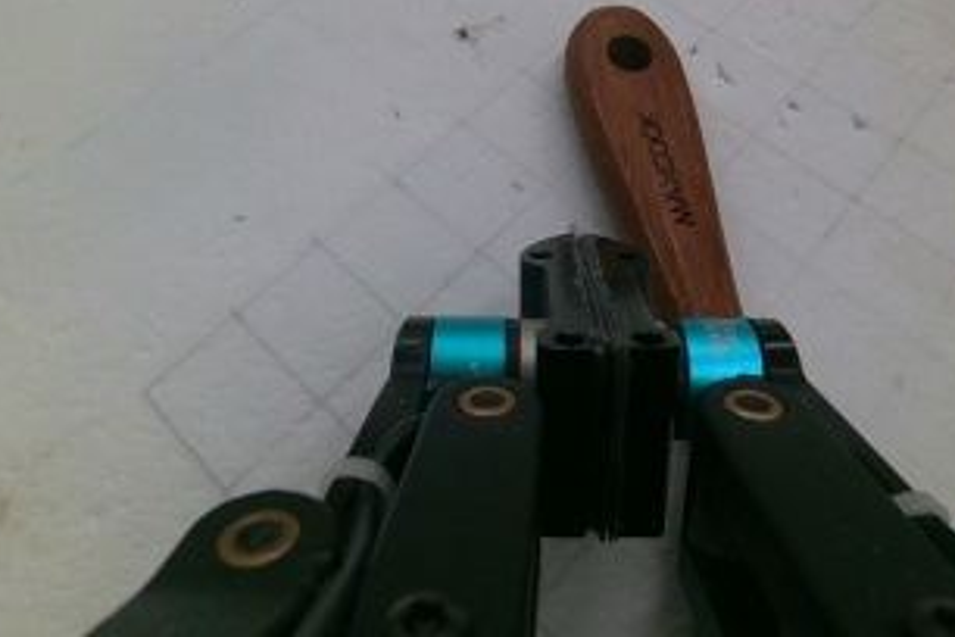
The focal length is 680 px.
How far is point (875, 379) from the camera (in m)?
0.12
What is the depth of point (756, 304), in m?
0.13
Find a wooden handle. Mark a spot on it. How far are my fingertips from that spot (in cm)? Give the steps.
Where the fingertips would meet: pixel (570, 307), depth ~ 11.4 cm
Wooden handle: pixel (635, 104), depth ~ 13.4 cm
Ahead = object depth - fingertip depth = 13.4 - 11.4 = 2.0 cm
Right of the fingertips ~ 1.5 cm
Down from the fingertips ~ -3.9 cm
Straight-line distance = sqrt(ahead**2 + right**2 + down**2) = sqrt(2.0**2 + 1.5**2 + (-3.9)**2) = 4.6 cm
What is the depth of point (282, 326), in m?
0.12
